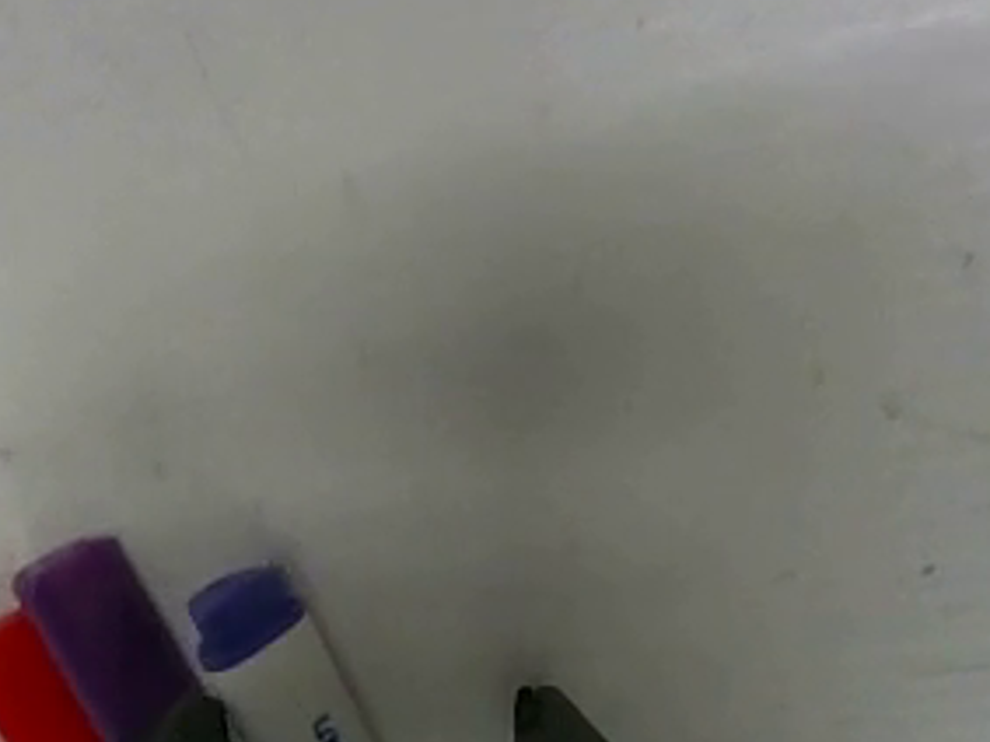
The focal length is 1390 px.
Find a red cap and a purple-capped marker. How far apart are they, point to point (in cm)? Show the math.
Red cap: at (12, 673), depth ~ 15.8 cm
Purple-capped marker: at (82, 593), depth ~ 15.4 cm
Gap in the image plane ~ 1.3 cm
Depth gap = 15.8 - 15.4 = 0.4 cm
Distance = sqrt(gap in the image plane**2 + depth gap**2) = sqrt(1.3**2 + 0.4**2) = 1.4 cm
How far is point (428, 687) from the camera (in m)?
0.152
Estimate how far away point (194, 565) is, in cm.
15.5
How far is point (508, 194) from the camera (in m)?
0.127
